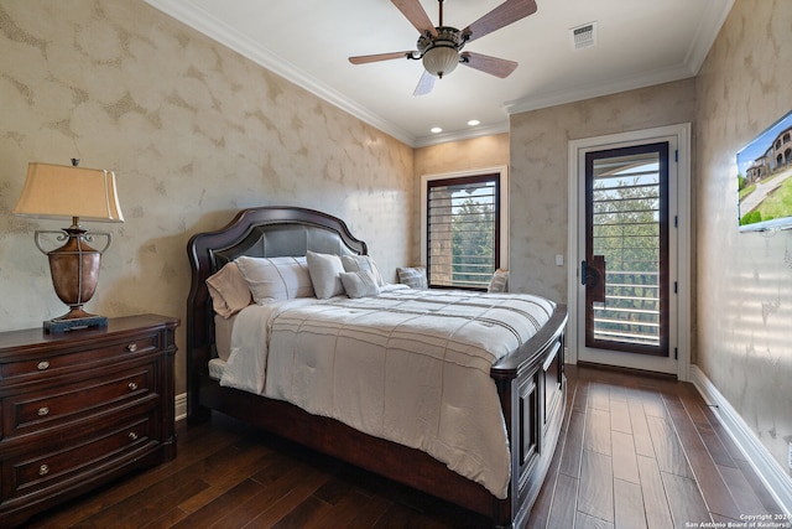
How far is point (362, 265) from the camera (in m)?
3.205
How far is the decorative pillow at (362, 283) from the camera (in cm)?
288.7
